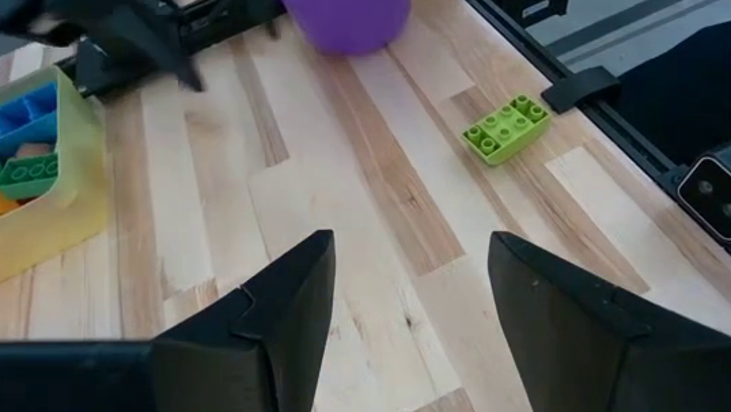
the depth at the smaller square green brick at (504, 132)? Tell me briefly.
33.6 centimetres.

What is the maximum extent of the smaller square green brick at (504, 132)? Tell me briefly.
Roughly 6.3 centimetres at its longest.

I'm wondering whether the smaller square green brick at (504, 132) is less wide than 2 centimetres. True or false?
False.

